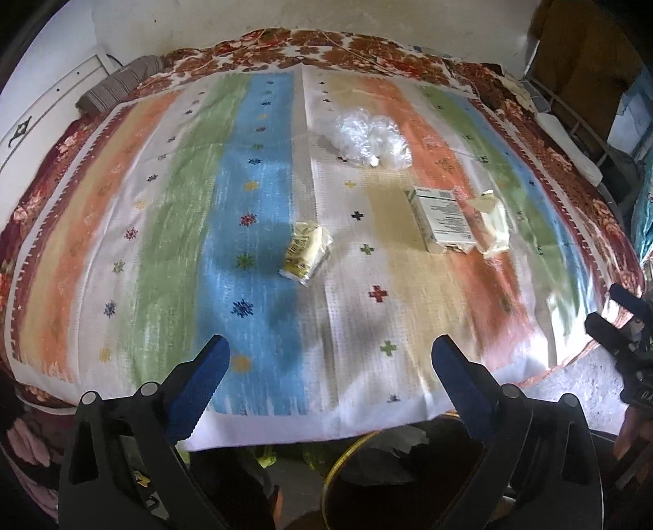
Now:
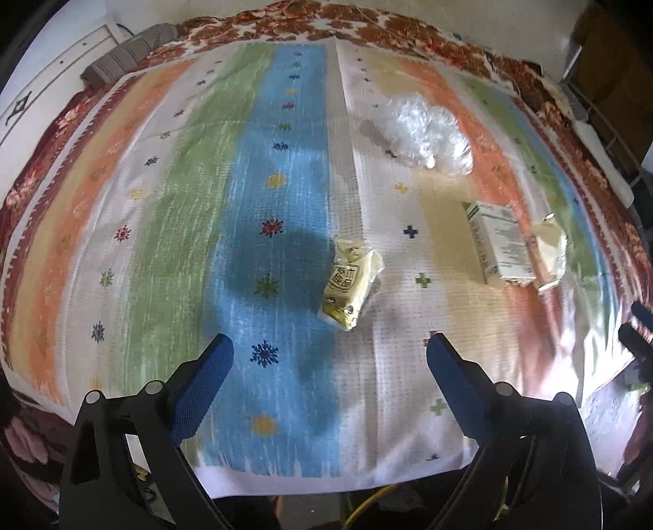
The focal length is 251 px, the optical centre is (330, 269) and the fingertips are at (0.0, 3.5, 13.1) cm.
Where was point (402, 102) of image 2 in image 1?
[346, 116]
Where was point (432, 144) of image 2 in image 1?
[373, 146]
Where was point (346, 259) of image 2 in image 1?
[300, 233]
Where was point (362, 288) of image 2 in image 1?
[312, 252]
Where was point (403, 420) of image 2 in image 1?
[357, 358]
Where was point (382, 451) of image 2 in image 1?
[341, 387]
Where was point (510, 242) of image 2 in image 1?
[447, 215]
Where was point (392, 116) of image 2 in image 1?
[337, 128]
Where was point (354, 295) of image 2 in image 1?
[306, 256]
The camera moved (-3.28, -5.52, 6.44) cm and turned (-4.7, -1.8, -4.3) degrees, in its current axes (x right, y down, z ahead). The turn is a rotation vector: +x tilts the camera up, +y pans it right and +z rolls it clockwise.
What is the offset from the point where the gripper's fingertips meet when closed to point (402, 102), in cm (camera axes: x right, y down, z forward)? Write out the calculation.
Same point in image 1: (346, 116)
Lens distortion: too large to triangulate
Estimated depth ~ 23.5 cm
Right of the camera ~ 8.3 cm
Down from the camera ~ -19.3 cm
From the fingertips = (right, down, depth) - fingertips = (8.3, -19.3, 23.5) - (0.0, 3.5, 13.1) = (8.3, -22.8, 10.4) cm
Between the fingers? no
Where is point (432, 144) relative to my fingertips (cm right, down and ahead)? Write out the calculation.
Same point in image 1: (373, 146)
Lens distortion: too large to triangulate
Estimated depth ~ 25.6 cm
Right of the camera ~ 12.2 cm
Down from the camera ~ -15.0 cm
From the fingertips = (right, down, depth) - fingertips = (12.2, -15.0, 25.6) - (0.0, 3.5, 13.1) = (12.2, -18.5, 12.5) cm
Between the fingers? no
